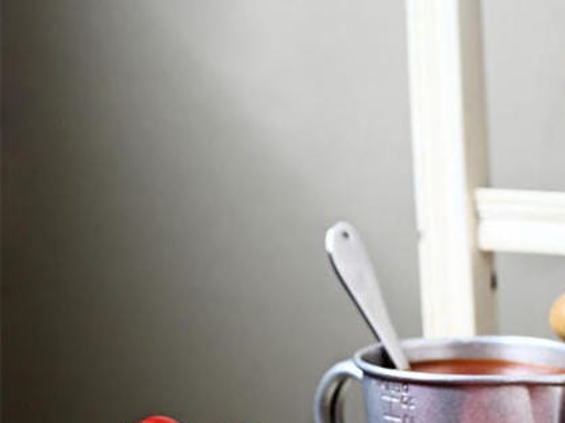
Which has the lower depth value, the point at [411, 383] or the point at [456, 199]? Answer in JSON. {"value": "point at [411, 383]"}
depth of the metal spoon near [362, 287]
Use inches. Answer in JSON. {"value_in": 33.5}
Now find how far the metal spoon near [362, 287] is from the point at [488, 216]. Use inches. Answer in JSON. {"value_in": 5.7}
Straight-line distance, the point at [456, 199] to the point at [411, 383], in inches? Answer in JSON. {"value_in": 7.3}
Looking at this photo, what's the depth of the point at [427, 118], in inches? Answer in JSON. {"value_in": 38.9}
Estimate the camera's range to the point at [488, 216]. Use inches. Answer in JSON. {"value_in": 38.5}
